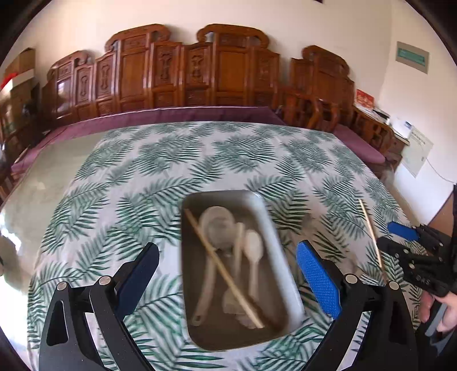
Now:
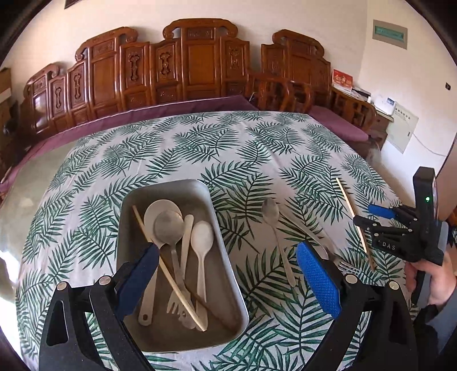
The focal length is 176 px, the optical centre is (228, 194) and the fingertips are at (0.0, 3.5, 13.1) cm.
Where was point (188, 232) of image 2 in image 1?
[239, 239]
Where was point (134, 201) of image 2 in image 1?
[188, 204]
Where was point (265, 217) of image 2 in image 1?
[303, 230]
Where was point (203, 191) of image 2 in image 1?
[256, 202]
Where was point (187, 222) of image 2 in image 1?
[238, 229]
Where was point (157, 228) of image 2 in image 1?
[210, 233]
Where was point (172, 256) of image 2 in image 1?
[228, 260]
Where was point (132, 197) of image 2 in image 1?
[186, 201]
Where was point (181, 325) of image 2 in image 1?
[238, 324]
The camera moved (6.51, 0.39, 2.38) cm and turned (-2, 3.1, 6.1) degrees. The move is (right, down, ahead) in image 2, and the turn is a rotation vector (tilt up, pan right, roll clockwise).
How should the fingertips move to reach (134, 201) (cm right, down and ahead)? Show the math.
In image 1: (188, 204)
Lens distortion: too large to triangulate
Estimated depth: about 22.5 cm
Right of the camera: about -13.3 cm
Down from the camera: about 1.0 cm
Offset = (right, down, depth) - fingertips = (-13.3, 1.0, 22.5) - (0.0, 3.5, 13.1) = (-13.3, -2.5, 9.4) cm
Is that point where the fingertips would close? no
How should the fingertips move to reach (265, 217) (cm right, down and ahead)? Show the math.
In image 1: (303, 230)
Lens distortion: too large to triangulate
Estimated depth: about 26.6 cm
Right of the camera = (x - centre x) * depth / focal length = (265 - 228) * 26.6 / 176 = 5.6 cm
Down from the camera = (y - centre y) * depth / focal length = (217 - 194) * 26.6 / 176 = 3.5 cm
Offset = (right, down, depth) - fingertips = (5.6, 3.5, 26.6) - (0.0, 3.5, 13.1) = (5.6, 0.0, 13.5) cm
Is that point where the fingertips would close? no
